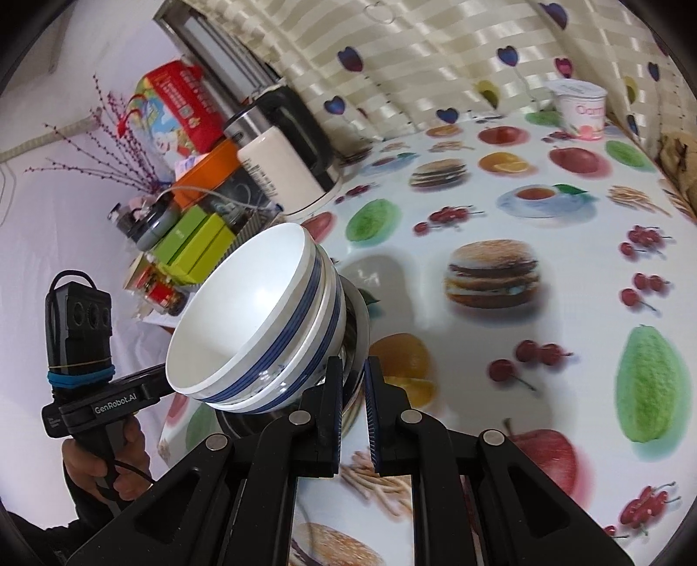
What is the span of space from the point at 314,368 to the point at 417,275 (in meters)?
0.188

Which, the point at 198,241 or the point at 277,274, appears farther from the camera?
the point at 198,241

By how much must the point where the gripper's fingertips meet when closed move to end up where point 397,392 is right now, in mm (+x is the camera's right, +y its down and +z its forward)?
(17, -2, -39)

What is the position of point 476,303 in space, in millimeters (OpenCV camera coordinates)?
(113, 7, 216)

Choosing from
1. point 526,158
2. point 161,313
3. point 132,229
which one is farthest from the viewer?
point 161,313

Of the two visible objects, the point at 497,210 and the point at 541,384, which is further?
the point at 497,210

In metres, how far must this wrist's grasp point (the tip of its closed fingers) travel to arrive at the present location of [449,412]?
0.101

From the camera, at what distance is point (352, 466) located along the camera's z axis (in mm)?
185

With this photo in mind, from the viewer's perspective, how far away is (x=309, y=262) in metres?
0.107

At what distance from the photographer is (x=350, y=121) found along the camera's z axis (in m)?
0.507

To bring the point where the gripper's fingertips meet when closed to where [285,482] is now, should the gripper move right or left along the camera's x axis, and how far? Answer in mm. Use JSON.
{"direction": "left", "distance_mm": 17}

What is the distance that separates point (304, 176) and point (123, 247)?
92.1cm

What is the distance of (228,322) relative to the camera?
16.6cm

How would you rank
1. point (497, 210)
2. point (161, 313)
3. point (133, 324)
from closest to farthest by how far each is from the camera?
point (497, 210)
point (161, 313)
point (133, 324)

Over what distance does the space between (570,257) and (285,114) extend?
461mm

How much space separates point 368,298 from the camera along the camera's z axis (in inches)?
11.25

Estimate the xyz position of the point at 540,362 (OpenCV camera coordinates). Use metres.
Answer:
(0.143, 0.050, 0.157)

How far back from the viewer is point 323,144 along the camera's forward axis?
14.80 inches

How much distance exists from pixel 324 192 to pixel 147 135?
591 mm

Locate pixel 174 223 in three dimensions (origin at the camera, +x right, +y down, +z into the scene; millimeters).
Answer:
(-402, -167, 508)

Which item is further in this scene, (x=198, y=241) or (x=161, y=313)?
(x=161, y=313)

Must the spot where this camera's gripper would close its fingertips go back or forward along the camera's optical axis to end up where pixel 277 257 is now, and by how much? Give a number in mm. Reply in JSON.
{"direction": "forward", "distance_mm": 29}

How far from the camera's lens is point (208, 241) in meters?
0.523

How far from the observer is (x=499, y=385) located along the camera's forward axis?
0.546ft

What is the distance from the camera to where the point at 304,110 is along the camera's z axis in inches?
13.19

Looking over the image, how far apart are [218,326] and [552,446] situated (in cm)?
24.2

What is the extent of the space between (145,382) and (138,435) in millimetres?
101
